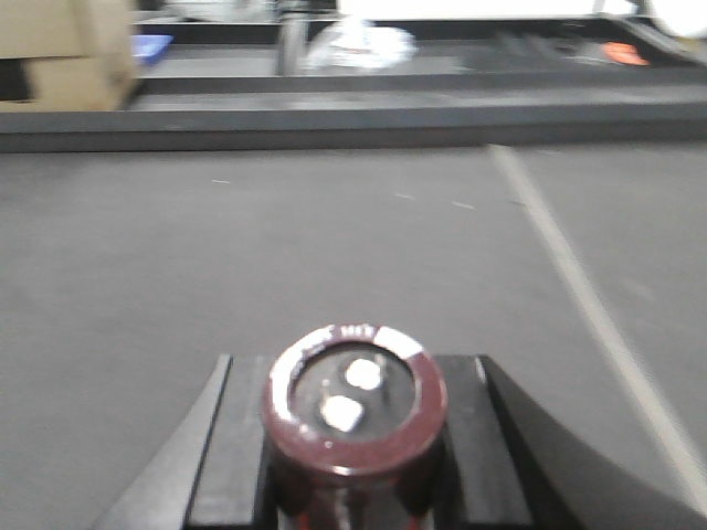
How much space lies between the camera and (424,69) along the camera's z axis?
1.461 meters

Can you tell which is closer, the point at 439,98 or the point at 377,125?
the point at 377,125

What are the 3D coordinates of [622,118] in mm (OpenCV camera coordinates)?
(483, -230, 984)

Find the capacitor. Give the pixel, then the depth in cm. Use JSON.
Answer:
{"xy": [354, 403], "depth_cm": 9.1}

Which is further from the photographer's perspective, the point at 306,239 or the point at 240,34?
the point at 240,34

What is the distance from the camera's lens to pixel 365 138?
40.30 inches

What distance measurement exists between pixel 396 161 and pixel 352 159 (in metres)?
0.078

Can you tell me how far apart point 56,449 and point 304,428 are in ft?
1.722

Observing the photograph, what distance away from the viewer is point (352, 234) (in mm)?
798

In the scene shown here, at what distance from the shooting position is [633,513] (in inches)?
2.79

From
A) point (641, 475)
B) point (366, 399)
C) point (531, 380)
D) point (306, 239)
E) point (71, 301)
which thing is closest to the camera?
point (366, 399)

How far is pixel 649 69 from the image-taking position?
119.8 centimetres

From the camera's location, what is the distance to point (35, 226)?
0.801m

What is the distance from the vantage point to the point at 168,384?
572mm

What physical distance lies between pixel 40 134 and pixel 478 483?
108.7 cm

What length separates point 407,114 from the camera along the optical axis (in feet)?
3.220

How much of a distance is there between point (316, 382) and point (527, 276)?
67.0 cm

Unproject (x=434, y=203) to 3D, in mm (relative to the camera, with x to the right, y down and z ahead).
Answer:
(131, -69, 867)
